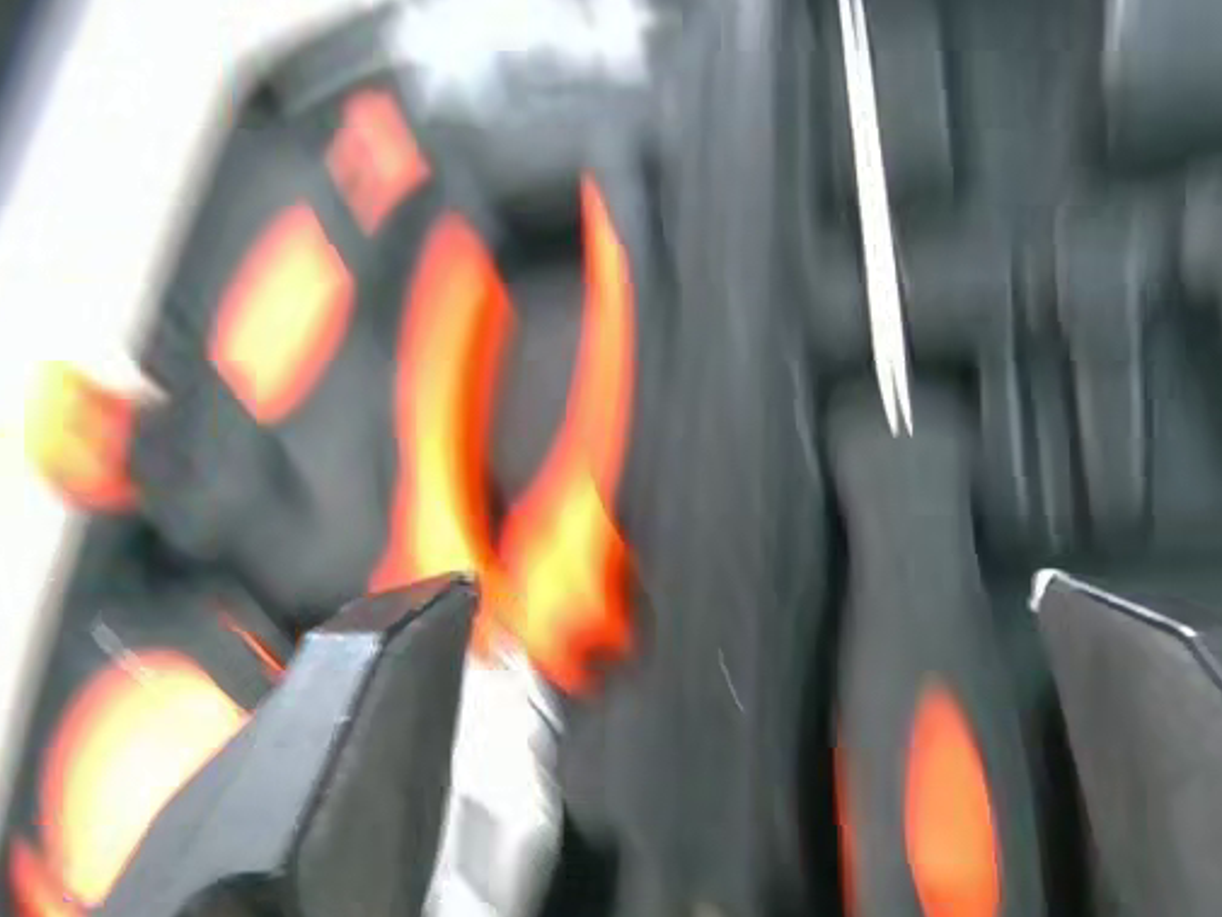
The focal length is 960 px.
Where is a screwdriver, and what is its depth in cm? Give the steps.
Location: (937, 814)
Edge pixels: (837, 750), (1020, 735)
Size in pixels = sqrt((1020 - 837)^2 + (750 - 735)^2) = 184 px
True size ≈ 2.5 cm
Distance from the camera = focal length * true size / size in pixels = 960 * 2.5 / 184 = 13.0 cm
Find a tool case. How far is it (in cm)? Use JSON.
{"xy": [1184, 323], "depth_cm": 14.4}
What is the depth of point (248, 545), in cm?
18.8
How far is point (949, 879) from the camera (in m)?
0.118
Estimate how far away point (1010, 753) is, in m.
0.128
